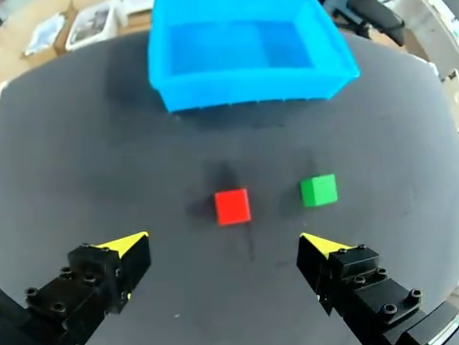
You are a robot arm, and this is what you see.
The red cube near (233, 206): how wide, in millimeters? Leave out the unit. 32
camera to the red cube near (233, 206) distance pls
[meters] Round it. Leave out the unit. 0.19
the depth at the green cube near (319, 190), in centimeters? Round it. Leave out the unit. 20
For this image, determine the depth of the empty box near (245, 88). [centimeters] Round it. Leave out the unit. 20
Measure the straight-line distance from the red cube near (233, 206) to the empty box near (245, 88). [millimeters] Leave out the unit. 120
